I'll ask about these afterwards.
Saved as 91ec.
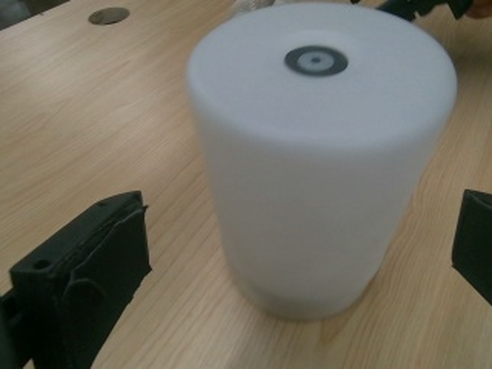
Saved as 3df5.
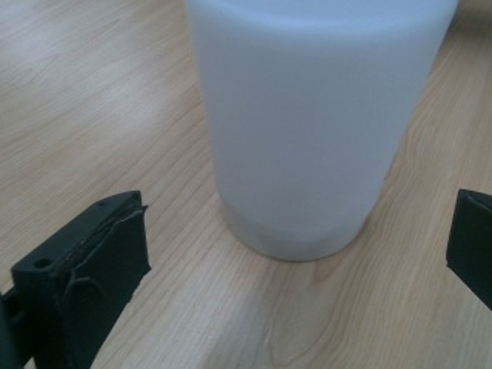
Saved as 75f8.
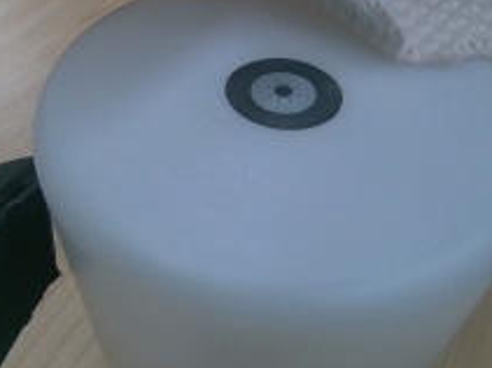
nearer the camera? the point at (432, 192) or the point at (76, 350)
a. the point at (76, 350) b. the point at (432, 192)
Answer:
b. the point at (432, 192)
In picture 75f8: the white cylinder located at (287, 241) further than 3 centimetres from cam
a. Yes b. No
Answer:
a. Yes
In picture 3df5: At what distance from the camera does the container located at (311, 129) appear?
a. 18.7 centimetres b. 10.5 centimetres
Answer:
b. 10.5 centimetres
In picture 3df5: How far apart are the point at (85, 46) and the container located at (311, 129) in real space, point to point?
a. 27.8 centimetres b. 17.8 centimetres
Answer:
a. 27.8 centimetres
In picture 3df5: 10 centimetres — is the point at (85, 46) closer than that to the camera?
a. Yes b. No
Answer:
b. No
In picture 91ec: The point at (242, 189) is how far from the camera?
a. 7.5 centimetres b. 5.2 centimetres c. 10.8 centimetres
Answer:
c. 10.8 centimetres
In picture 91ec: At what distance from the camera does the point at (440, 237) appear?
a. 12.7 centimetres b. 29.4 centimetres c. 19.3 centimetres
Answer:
c. 19.3 centimetres
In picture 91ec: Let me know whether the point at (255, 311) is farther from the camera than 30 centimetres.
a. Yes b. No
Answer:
b. No
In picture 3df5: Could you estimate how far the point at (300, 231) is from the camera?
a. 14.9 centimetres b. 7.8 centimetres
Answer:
a. 14.9 centimetres
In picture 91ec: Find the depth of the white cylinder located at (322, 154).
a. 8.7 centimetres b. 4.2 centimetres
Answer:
a. 8.7 centimetres
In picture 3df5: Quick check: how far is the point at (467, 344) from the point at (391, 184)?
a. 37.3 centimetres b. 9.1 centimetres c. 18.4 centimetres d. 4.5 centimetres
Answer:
b. 9.1 centimetres
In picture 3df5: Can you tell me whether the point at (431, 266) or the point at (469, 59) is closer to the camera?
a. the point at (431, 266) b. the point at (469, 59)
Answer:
a. the point at (431, 266)
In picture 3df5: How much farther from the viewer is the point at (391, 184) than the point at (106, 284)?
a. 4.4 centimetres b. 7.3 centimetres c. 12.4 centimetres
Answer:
c. 12.4 centimetres
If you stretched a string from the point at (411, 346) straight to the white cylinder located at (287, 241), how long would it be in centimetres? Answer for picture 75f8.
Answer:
2.4 centimetres
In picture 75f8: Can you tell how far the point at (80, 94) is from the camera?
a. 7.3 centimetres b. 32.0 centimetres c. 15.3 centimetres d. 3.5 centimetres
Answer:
a. 7.3 centimetres
